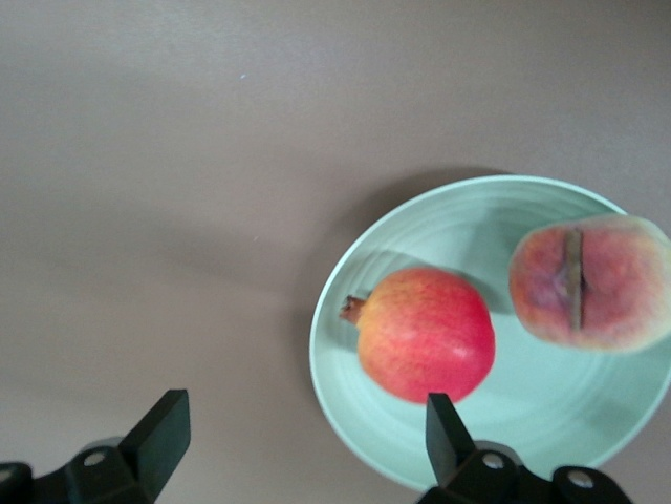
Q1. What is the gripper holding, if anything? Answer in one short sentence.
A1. The gripper isn't holding anything.

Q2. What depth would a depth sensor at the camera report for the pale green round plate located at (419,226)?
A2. roughly 250 mm

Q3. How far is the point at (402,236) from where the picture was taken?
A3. roughly 252 mm

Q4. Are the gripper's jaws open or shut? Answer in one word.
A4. Open

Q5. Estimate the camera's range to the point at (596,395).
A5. roughly 276 mm

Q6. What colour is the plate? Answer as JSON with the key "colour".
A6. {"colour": "pale green"}

